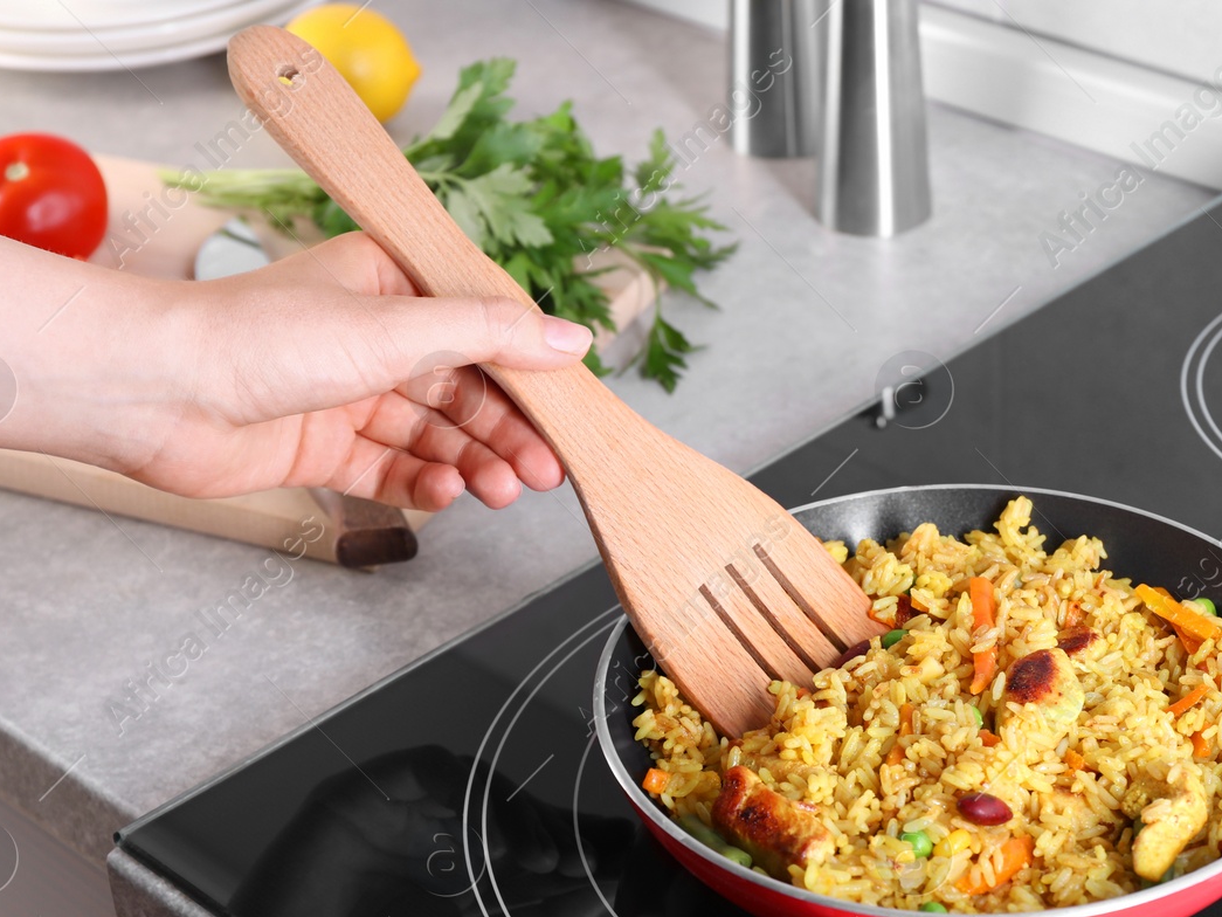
Could you estimate how far the red tomato at (34, 193) is from the camera? 1067 millimetres
Please determine how far apart the red tomato at (34, 193) and point (451, 711) are. 386 millimetres
i need the depth for the rice with vegetables at (999, 733) 743 millimetres
